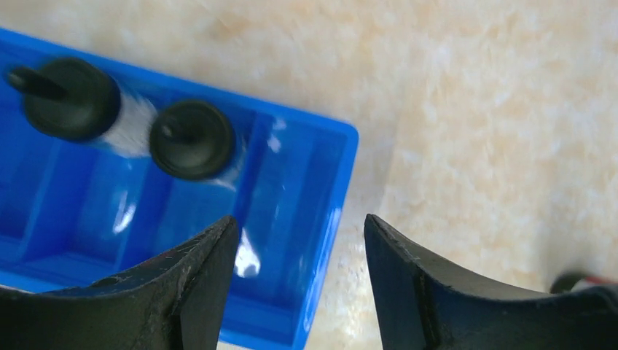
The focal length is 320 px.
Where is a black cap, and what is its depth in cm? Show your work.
Position in the image: (192, 131)
Endpoints: (149, 140), (235, 140)
Apparent size = 235 - 149 = 86 px
Physical size ≈ 6.1 cm
Distance = focal length · physical size / apparent size = 320 · 6.1 / 86 = 22.7 cm
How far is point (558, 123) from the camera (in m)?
0.364
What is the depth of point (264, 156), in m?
0.342
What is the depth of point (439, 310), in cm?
6.6
